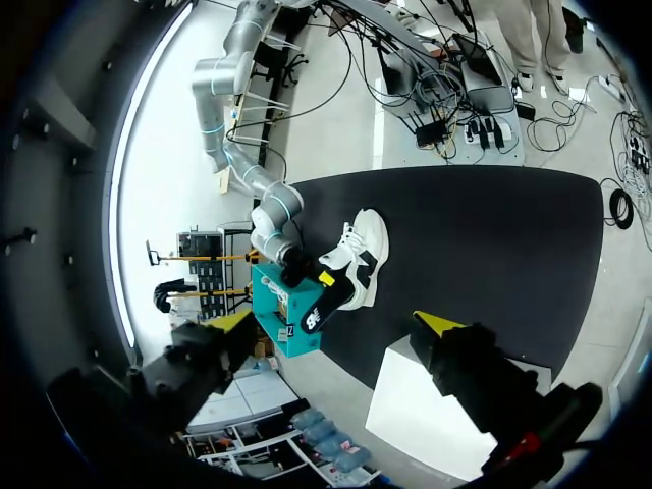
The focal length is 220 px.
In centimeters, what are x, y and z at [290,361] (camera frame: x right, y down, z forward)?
(-57.8, 176.5, 272.3)

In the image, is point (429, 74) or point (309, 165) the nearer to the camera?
point (429, 74)

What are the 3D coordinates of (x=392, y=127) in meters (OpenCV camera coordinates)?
(0.446, -0.804, 1.351)

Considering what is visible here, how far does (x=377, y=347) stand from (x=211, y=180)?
3.367 metres

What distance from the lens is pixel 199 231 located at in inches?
105.08

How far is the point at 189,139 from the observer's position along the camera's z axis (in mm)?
2592

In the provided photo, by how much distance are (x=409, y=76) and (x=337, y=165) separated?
3.626ft

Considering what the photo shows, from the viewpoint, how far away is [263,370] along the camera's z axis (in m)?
2.889

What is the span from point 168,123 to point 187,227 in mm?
1764

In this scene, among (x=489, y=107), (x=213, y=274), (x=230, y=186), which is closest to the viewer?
(x=489, y=107)

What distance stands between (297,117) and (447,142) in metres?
2.223

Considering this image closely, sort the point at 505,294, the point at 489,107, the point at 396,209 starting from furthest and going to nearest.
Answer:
the point at 489,107, the point at 396,209, the point at 505,294

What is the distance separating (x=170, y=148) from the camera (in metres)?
2.421

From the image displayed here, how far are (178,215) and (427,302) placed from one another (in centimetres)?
344.4

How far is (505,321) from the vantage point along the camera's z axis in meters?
0.310

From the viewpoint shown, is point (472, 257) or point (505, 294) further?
point (472, 257)

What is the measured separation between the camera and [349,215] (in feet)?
2.257

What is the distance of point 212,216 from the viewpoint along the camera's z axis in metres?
3.046

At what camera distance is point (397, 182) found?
1.775 feet

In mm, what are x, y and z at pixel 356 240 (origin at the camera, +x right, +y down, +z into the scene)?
(66, 3, 556)

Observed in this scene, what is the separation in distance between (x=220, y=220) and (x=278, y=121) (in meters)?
1.884

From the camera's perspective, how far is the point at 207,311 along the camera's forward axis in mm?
2682

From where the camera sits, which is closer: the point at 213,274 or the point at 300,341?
the point at 300,341
